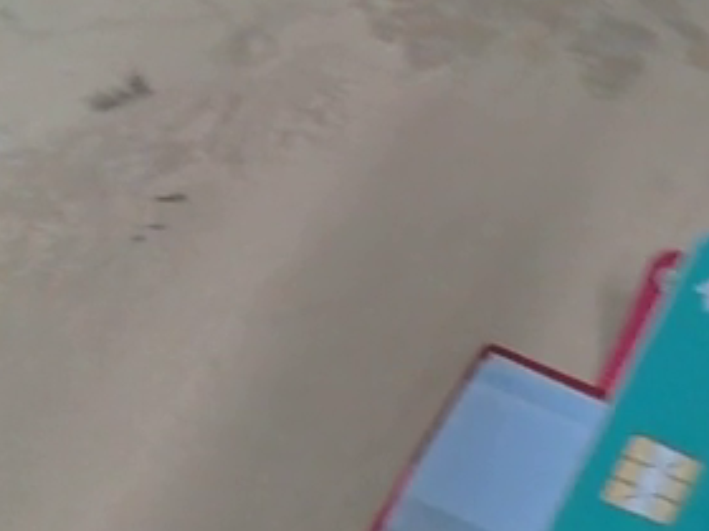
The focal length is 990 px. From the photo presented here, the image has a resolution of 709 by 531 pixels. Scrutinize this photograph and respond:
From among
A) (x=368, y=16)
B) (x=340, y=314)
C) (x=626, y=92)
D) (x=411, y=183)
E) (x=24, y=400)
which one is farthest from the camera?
(x=368, y=16)

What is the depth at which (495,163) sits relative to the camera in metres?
0.428

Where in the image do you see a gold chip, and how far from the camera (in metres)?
(654, 479), 0.110 metres

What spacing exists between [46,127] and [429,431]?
9.01 inches

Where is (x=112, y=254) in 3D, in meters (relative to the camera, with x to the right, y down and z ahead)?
(-0.096, -0.004, 0.396)

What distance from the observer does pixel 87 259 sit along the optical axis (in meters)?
0.394

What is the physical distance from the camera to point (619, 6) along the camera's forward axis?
0.499 meters

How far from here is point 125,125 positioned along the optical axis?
1.469 feet

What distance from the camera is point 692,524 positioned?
113 millimetres

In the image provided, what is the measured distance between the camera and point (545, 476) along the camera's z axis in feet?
1.044

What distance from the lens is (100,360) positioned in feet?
1.185

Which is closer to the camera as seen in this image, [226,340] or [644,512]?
[644,512]

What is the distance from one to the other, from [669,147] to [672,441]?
1.130 ft

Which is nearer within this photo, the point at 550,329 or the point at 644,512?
the point at 644,512

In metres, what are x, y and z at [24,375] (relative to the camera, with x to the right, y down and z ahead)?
(-0.121, 0.040, 0.357)

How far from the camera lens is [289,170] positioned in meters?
0.426

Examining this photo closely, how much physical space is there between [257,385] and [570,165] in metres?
0.169

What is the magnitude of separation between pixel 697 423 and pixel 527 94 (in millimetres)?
361
